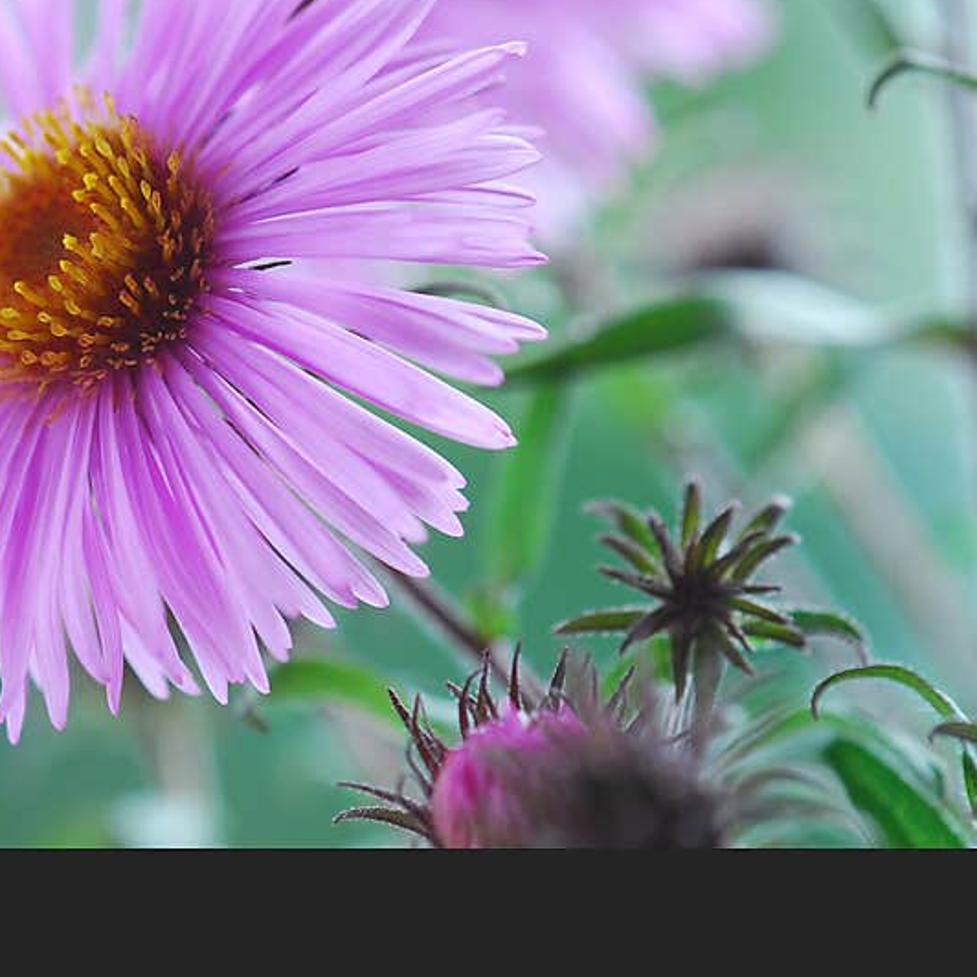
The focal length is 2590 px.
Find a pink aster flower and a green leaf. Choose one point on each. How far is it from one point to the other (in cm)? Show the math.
Pink aster flower: pixel (153, 305), depth ~ 12.0 cm
Green leaf: pixel (630, 338), depth ~ 12.8 cm
Difference across the image ~ 2.4 cm
Depth difference = 12.8 - 12.0 = 0.8 cm
Distance = sqrt(difference across the image**2 + depth difference**2) = sqrt(2.4**2 + 0.8**2) = 2.5 cm
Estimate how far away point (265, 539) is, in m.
0.11
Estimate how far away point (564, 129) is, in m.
0.16
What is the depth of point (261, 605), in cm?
10.8
